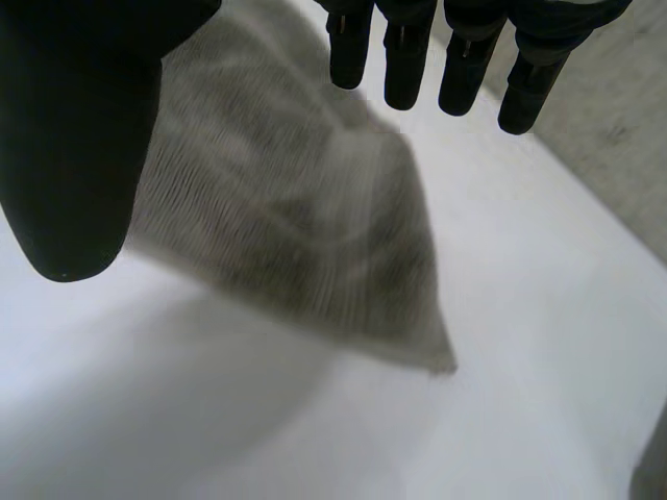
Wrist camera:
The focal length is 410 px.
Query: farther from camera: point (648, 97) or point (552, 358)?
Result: point (648, 97)
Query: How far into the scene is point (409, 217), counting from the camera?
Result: ~31.5 cm
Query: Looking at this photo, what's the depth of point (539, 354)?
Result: ~29.5 cm
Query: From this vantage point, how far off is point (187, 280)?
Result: ~19.9 cm
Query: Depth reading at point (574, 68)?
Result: ~54.4 cm
